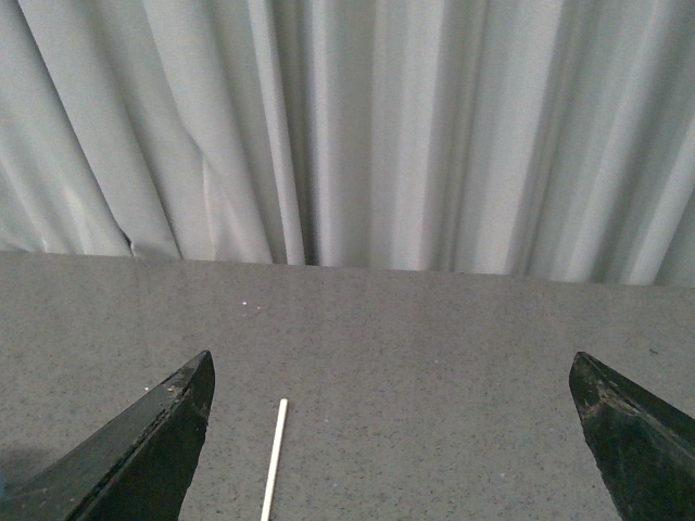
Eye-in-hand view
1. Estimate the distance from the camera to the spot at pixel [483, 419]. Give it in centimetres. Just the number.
43.8
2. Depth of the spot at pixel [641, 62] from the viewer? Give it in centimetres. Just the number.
50.9
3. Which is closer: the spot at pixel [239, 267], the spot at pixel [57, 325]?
spot at pixel [57, 325]
